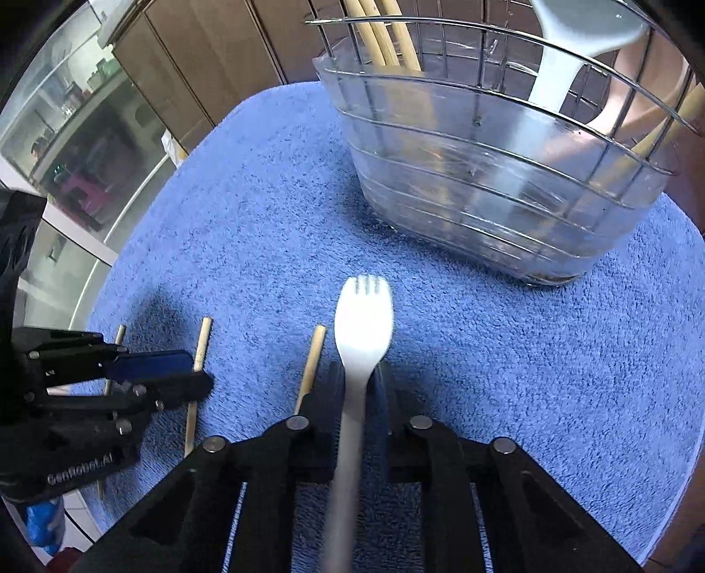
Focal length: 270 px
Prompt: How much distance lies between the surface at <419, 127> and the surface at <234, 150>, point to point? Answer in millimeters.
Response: 204 millimeters

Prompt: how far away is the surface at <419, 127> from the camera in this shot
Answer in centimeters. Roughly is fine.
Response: 7 centimeters

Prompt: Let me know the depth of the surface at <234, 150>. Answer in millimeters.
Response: 204 millimeters

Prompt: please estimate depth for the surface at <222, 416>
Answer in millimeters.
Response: 119 millimeters

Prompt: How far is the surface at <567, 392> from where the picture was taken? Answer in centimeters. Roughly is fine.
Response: 9 centimeters

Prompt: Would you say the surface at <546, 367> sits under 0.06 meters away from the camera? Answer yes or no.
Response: no

